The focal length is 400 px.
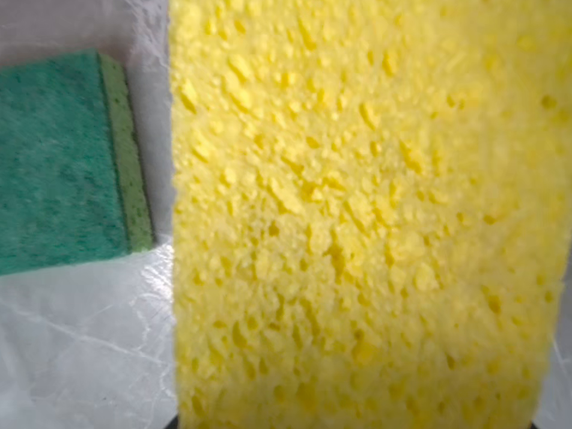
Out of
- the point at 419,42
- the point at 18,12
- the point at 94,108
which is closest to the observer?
the point at 419,42

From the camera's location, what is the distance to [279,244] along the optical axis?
0.259 ft

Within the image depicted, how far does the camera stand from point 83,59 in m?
0.155

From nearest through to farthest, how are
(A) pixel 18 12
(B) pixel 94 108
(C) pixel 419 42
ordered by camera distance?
(C) pixel 419 42, (B) pixel 94 108, (A) pixel 18 12

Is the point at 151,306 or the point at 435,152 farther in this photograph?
the point at 151,306

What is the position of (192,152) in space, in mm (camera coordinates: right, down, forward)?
(-16, -11, 76)

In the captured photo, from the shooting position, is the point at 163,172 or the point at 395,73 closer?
the point at 395,73

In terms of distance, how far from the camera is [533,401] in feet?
0.254

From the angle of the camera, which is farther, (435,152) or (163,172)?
(163,172)

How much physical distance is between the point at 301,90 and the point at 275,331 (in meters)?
0.044

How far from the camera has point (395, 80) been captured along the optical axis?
0.230 feet

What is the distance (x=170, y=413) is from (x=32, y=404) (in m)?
0.060

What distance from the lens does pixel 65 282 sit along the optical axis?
0.187m

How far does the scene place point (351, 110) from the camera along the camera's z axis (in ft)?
0.238

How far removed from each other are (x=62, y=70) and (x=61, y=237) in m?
0.056

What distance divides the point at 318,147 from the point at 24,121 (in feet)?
0.437

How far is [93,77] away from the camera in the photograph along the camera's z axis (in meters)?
0.155

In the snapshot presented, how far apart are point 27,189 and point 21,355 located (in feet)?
0.238

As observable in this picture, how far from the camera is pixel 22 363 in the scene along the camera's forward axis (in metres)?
0.194

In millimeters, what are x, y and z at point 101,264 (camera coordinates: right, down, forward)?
(-74, 19, 183)

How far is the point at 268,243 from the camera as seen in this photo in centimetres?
7.9

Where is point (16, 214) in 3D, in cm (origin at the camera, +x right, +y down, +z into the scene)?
(-9.6, -0.1, 16.6)
